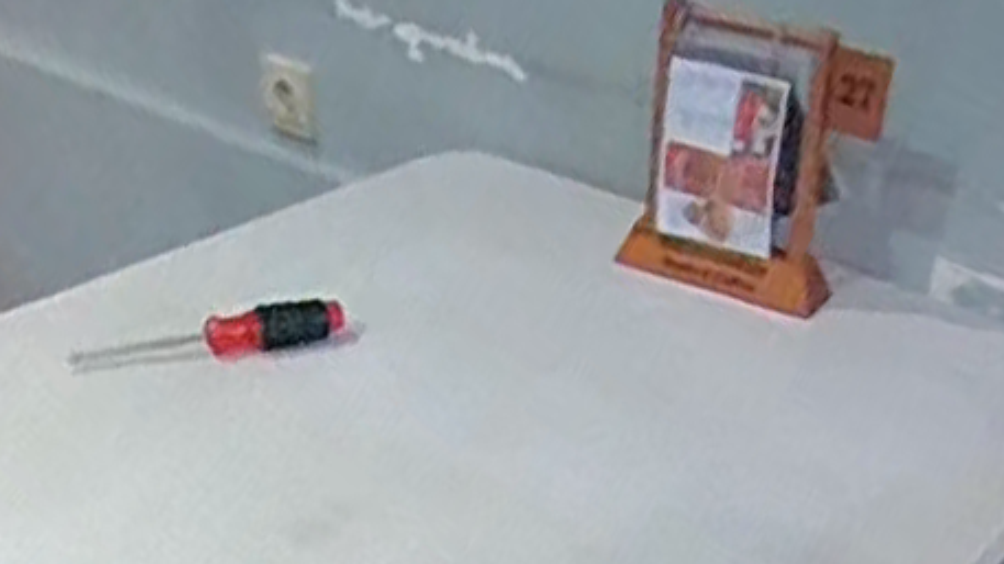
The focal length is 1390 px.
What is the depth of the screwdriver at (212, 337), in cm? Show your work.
Edge pixels: (67, 360), (346, 316)
True span across the view ≈ 21.0 cm
Span in the image = √((346 - 67)² + (360 - 316)²) = 282 px
Distance = focal length × true span / span in the image = 1390 × 21.0 / 282 = 103.5 cm
